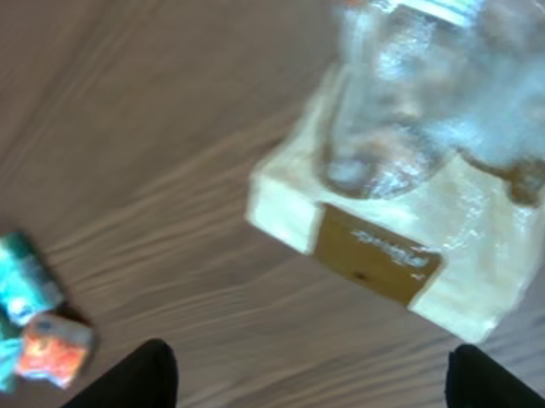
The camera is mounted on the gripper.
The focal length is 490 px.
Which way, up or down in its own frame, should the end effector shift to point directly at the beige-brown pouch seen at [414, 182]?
Down.
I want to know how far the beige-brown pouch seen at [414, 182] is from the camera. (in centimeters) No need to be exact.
24 cm.
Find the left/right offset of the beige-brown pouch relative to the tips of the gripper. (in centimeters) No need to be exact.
Right by 5 cm.
